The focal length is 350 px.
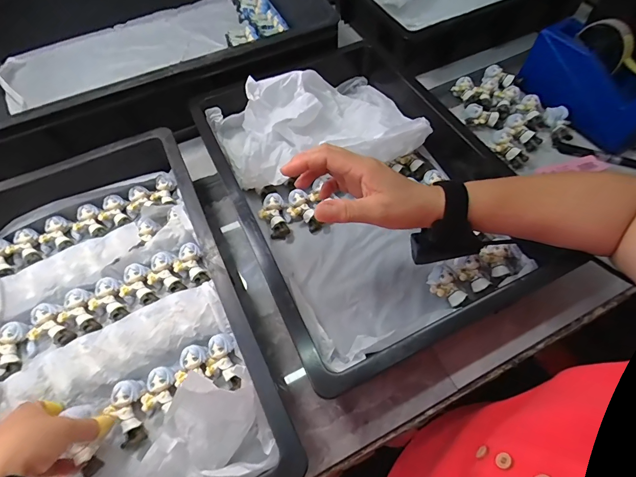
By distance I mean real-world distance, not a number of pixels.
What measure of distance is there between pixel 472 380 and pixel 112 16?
88.7 cm

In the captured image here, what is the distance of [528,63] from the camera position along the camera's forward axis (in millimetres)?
478

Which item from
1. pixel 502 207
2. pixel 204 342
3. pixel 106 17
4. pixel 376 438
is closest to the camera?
pixel 502 207

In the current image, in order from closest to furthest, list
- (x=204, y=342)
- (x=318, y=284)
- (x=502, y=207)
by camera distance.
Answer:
(x=502, y=207) < (x=204, y=342) < (x=318, y=284)

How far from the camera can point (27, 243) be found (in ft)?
1.512

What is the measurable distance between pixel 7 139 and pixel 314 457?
0.544m

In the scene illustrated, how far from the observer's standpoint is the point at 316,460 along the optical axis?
351mm

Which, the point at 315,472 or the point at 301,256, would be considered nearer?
the point at 315,472

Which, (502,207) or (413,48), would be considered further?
(413,48)

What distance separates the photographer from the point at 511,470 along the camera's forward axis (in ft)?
0.811

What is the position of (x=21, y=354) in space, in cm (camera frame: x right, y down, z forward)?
(-33.6, 13.1, 40.1)

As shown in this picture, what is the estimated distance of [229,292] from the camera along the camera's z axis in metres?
0.351

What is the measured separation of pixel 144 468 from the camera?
30.3 centimetres

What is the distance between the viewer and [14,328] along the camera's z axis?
40.2cm

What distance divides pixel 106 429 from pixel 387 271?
33.7 cm

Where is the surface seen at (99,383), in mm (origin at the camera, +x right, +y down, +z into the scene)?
(-229, 152, 370)

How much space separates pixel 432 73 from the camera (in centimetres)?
56.7

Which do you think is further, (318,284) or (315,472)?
(318,284)

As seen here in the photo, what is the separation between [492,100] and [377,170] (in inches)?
12.40

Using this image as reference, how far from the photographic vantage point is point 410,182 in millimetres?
333

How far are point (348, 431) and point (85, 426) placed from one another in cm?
24.2

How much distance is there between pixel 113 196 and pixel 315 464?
0.427 metres

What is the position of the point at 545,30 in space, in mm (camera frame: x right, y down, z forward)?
(285, -260, 439)
